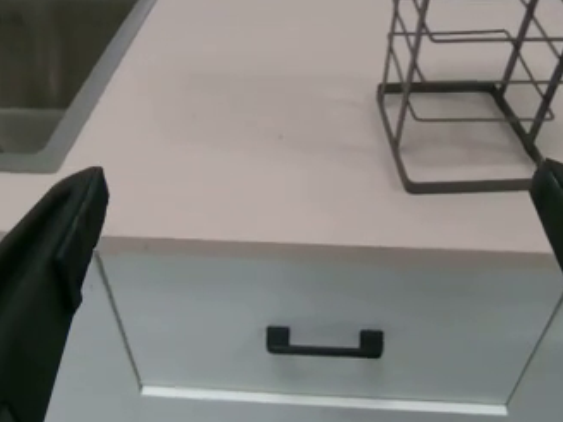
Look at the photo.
the spot at pixel (359, 343) distance to camera:
19.2 inches
the spot at pixel (472, 153) distance to camera:
18.6 inches
depth reading for the spot at pixel (234, 326):
19.1 inches
the spot at pixel (320, 294) distance to camera:
17.6 inches
greater camera distance (the spot at pixel (21, 338), the spot at pixel (375, 14)):
the spot at pixel (375, 14)
depth to the spot at pixel (121, 403):
22.9 inches
